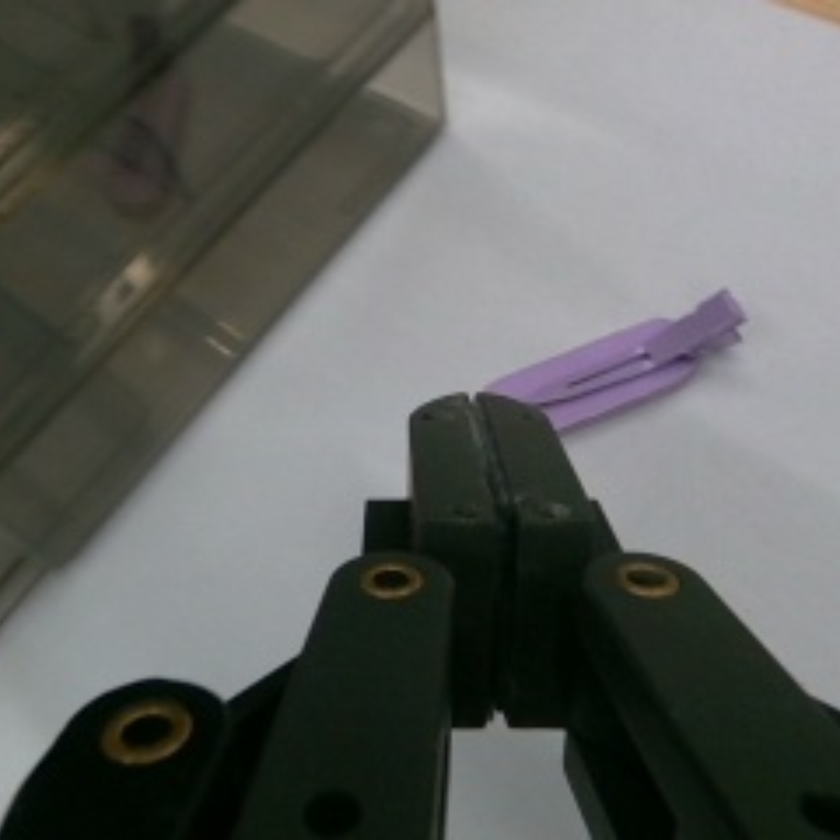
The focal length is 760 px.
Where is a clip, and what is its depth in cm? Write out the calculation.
Position in the image: (624, 372)
Edge pixels: (608, 337), (634, 403)
Size in the image = √((634 − 608)² + (403 − 337)²) = 71 px
Real size ≈ 1.5 cm
Depth = focal length × real size / size in the image = 760 × 1.5 / 71 = 16.1 cm
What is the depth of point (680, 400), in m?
0.151
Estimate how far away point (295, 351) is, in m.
0.166
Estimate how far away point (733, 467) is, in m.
0.145
